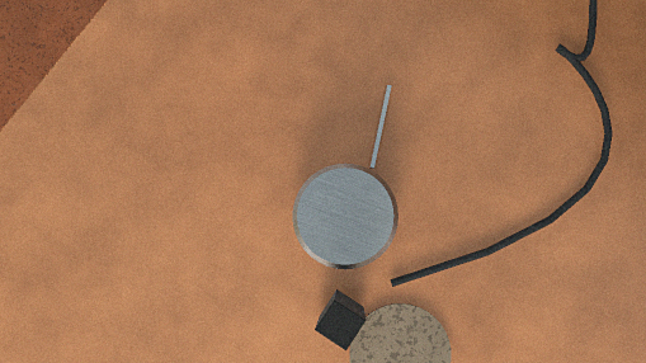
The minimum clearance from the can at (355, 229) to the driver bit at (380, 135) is 0.4 cm.
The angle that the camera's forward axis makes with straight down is 6°.
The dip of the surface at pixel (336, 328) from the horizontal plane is 0°.
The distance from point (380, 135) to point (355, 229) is 8.7 cm.
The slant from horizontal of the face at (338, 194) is 0°.
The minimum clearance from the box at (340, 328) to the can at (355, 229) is 1.9 cm.
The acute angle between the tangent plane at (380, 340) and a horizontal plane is 0°.
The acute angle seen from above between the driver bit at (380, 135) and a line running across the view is 78°.
